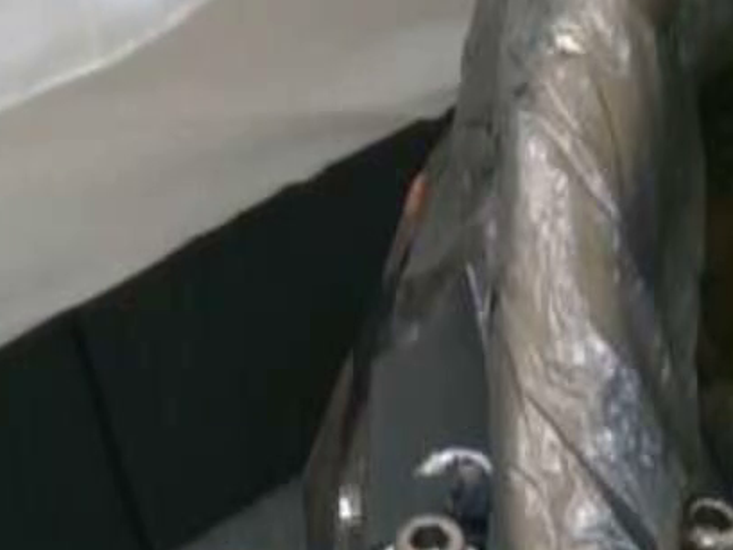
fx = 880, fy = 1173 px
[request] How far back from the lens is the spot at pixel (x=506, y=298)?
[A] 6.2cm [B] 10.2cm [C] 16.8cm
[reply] [B] 10.2cm
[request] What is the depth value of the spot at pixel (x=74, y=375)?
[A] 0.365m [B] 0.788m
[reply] [A] 0.365m
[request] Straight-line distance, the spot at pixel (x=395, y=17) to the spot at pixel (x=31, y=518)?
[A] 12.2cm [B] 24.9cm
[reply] [B] 24.9cm
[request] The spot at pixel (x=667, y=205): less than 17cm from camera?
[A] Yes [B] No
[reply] [A] Yes
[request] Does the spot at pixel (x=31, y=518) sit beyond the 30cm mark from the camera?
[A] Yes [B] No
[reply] [A] Yes
